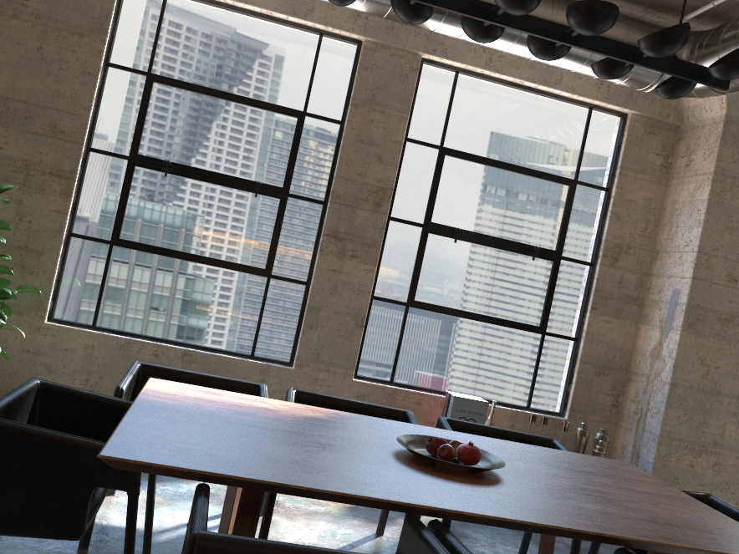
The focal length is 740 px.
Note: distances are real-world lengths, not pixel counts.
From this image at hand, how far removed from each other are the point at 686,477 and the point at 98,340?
4431 mm

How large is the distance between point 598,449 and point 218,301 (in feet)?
9.87

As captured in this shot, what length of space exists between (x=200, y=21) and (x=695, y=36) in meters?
3.55

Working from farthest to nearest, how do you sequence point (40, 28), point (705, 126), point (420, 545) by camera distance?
point (705, 126) → point (40, 28) → point (420, 545)

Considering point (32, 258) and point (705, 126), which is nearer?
point (32, 258)

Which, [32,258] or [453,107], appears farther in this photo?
[453,107]

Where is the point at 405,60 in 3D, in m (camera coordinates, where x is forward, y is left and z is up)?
(5.62, -0.28, 1.65)

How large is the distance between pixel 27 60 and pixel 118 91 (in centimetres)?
62

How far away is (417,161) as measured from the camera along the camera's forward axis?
574cm

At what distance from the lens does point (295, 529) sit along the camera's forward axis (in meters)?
4.00

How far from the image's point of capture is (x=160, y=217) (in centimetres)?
542

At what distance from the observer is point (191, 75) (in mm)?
5420

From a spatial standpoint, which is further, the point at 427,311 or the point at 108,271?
the point at 427,311

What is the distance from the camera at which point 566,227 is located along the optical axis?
5970mm

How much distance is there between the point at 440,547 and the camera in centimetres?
203

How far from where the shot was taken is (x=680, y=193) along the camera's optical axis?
5.86 metres

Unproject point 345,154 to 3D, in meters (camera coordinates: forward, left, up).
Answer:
(5.57, 0.18, 0.92)

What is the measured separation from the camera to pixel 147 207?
5.40m

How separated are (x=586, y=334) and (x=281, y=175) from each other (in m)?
2.73

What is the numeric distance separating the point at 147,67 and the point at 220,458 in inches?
152

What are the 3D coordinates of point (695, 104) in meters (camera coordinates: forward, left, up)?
(5.79, -2.56, 1.36)

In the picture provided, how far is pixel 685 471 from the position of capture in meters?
5.53

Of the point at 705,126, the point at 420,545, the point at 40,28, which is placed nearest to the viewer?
the point at 420,545
